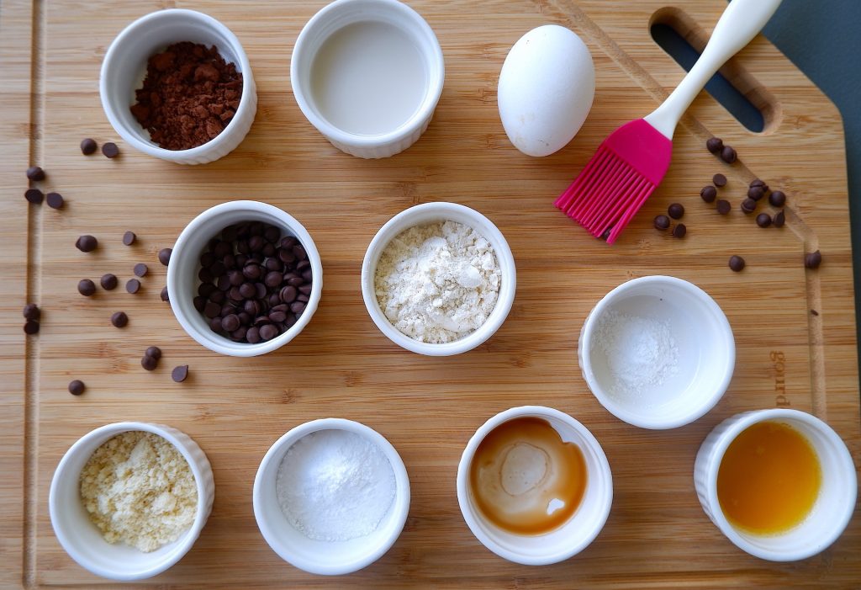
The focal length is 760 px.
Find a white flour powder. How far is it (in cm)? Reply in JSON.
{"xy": [437, 282], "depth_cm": 32.5}
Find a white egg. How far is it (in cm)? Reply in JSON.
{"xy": [545, 88], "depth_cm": 32.1}
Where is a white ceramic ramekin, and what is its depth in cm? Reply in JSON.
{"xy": [87, 532], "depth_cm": 33.9}
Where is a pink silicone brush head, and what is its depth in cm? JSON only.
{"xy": [617, 179], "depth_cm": 35.3}
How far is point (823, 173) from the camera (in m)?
0.363
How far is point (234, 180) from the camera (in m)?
0.356
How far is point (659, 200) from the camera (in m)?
0.359
